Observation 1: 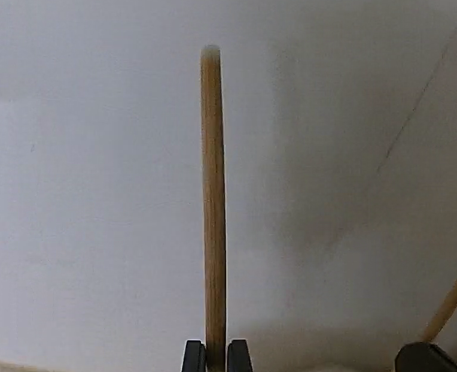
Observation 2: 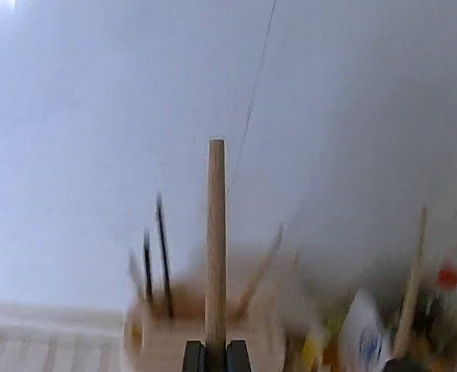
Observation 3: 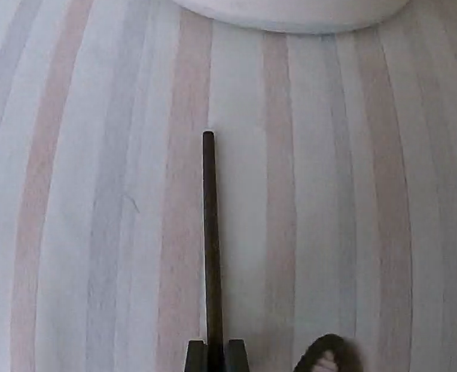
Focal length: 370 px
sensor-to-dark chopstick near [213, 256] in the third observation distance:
130 mm
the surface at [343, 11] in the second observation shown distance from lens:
269 mm
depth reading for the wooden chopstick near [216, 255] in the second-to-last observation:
124 mm
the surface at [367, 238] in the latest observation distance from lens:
130 mm
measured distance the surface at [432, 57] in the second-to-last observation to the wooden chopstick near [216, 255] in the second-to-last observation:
299 mm
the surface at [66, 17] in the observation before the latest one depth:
243 mm
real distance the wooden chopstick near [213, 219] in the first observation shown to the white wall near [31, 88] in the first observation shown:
86 mm
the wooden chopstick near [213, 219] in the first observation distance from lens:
117 mm
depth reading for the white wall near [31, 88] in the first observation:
123 mm
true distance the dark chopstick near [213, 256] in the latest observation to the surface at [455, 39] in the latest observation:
172 mm
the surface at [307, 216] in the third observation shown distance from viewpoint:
133 mm
